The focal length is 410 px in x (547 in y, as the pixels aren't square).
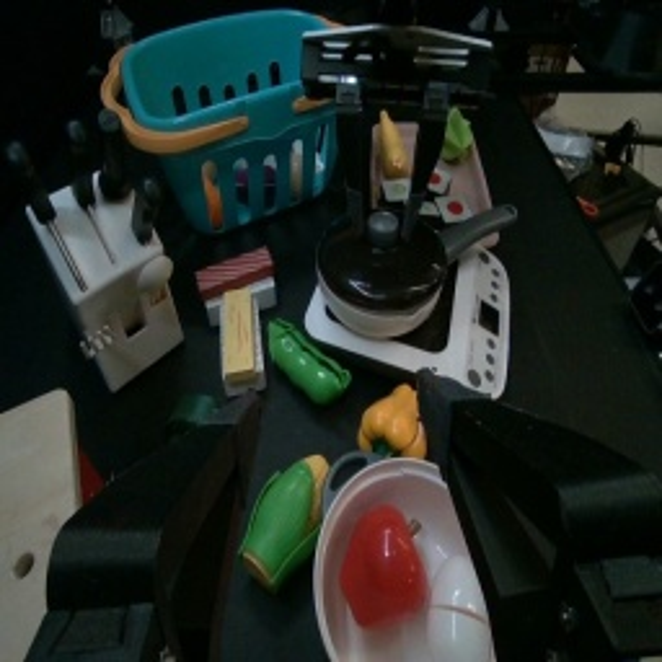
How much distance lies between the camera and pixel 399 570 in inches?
9.98

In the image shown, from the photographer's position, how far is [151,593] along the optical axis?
68 mm

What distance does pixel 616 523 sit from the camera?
0.235ft

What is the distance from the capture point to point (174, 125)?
0.406 m

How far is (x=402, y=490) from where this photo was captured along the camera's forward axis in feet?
0.983
